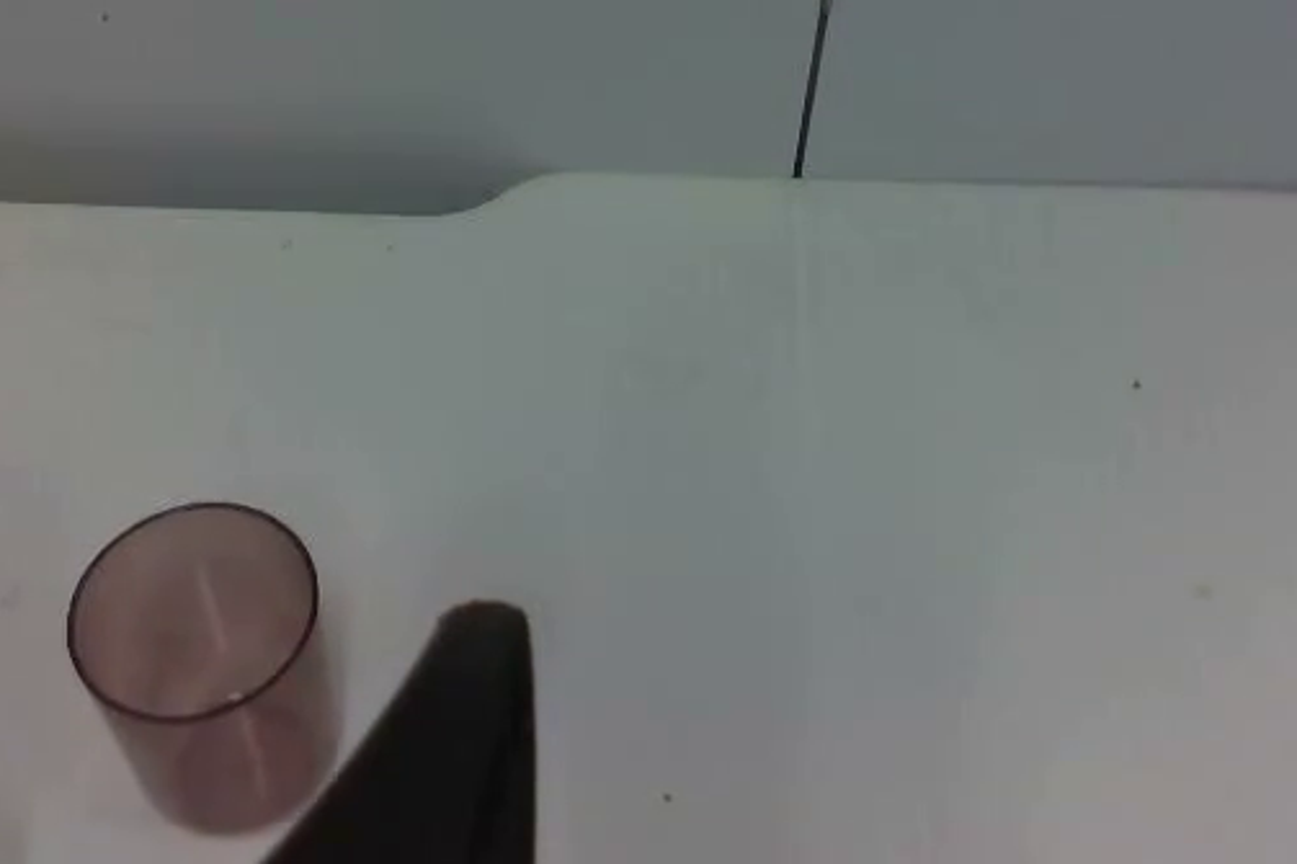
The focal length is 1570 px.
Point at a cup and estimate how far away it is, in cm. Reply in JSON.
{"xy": [197, 646], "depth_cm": 50.9}
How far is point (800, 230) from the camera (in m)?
0.701
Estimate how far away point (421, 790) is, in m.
0.086
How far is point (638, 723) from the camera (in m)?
0.536
